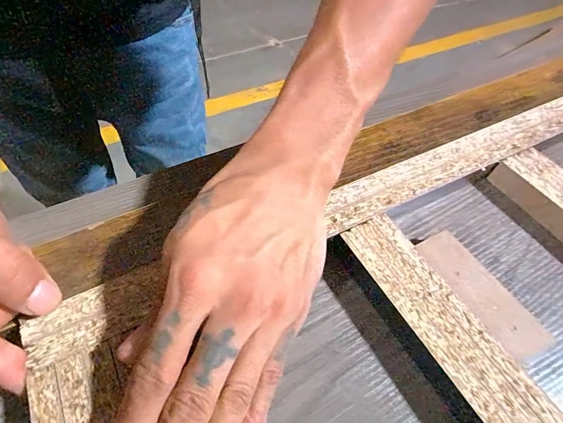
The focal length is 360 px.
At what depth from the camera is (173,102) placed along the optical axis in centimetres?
50.9

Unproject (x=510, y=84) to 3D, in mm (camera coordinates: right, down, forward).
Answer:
(217, -121, 361)

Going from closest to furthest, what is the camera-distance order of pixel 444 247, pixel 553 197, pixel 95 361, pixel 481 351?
pixel 95 361
pixel 481 351
pixel 444 247
pixel 553 197

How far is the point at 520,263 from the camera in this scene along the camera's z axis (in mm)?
251

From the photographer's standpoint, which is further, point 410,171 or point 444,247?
point 410,171

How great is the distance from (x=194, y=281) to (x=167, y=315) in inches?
0.71

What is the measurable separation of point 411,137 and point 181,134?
1.235ft

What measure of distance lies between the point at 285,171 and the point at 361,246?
0.071 meters

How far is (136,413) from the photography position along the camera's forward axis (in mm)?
137

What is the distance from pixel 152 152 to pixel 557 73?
1.676ft

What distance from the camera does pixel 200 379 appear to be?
14.5 centimetres

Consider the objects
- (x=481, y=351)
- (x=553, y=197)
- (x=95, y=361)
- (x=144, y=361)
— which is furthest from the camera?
(x=553, y=197)

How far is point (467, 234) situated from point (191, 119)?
0.430 metres

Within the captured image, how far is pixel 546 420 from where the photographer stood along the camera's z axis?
174 mm

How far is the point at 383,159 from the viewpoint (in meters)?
0.276

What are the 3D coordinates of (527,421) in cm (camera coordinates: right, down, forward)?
(11.0, 9.5, 17.3)

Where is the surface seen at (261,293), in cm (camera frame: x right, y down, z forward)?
(-0.9, 3.6, 15.7)

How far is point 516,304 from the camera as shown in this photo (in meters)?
0.213

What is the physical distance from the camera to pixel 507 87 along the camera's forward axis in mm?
357

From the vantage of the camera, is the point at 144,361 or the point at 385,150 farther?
the point at 385,150

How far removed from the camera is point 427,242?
0.232m

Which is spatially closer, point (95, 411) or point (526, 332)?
point (95, 411)

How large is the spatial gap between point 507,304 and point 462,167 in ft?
0.338
